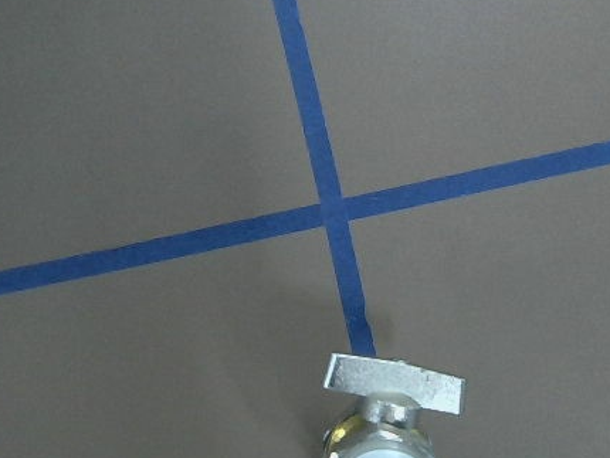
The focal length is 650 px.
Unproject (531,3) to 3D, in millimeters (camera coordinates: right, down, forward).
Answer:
(98, -98, 279)

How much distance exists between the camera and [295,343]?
279 mm

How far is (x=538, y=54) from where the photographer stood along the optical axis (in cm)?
27.8

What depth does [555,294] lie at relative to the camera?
0.896 ft

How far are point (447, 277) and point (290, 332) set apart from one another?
0.071 meters

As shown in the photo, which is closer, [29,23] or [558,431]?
[558,431]

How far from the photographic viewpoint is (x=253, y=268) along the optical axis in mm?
282

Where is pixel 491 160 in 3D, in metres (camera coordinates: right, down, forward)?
(0.080, -0.029, 0.277)

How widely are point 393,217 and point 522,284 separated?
62mm

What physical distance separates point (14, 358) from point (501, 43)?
9.79 inches

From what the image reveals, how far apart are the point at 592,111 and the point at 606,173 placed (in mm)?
28

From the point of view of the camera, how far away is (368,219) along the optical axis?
0.280 metres

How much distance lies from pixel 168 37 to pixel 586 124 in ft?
0.607

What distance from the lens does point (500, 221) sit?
0.276 m

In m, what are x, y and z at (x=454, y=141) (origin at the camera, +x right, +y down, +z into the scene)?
(0.064, -0.038, 0.278)

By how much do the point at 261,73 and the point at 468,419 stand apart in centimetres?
17.3

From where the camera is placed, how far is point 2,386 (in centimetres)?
28.7

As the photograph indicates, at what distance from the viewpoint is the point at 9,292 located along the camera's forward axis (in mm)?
288

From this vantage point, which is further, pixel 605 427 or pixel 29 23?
pixel 29 23

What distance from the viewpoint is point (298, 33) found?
0.934ft
